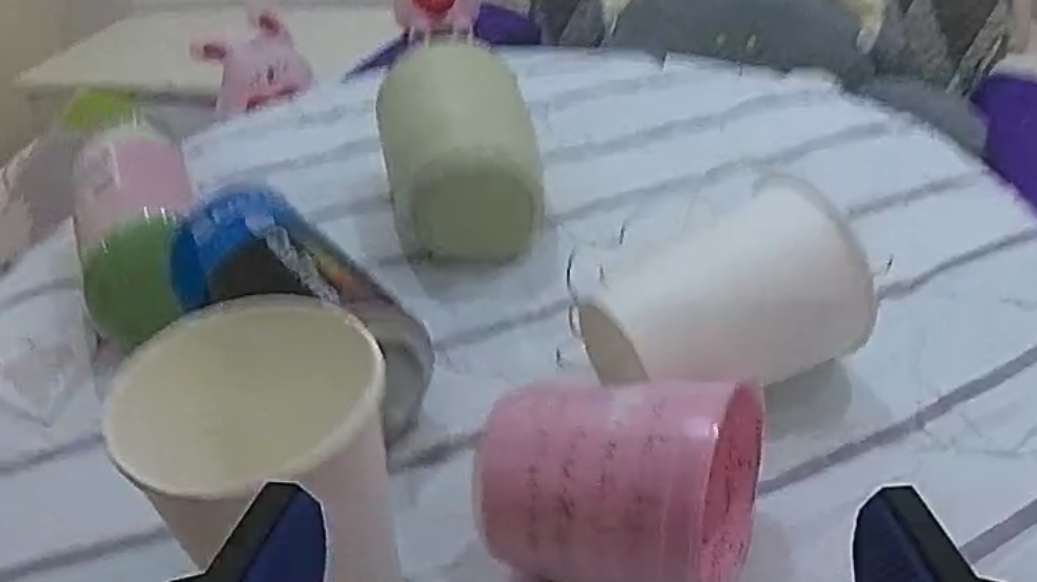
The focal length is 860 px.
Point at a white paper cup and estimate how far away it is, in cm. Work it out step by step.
Location: (765, 294)
Edges: (685, 235), (773, 383)
Apparent size = sqrt((773 - 685)^2 + (383 - 235)^2) = 172 px
Real size: about 5.8 cm
Depth = focal length * real size / apparent size = 860 * 5.8 / 172 = 29.0 cm
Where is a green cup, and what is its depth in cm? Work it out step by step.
Location: (458, 132)
Edges: (387, 167), (535, 138)
Apparent size = sqrt((535 - 387)^2 + (167 - 138)^2) = 151 px
Real size: about 7.0 cm
Depth = focal length * real size / apparent size = 860 * 7.0 / 151 = 39.9 cm
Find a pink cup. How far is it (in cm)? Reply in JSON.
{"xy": [619, 494], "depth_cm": 20.9}
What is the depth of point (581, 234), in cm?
40.2
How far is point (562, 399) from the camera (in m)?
0.233
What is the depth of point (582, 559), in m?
0.215
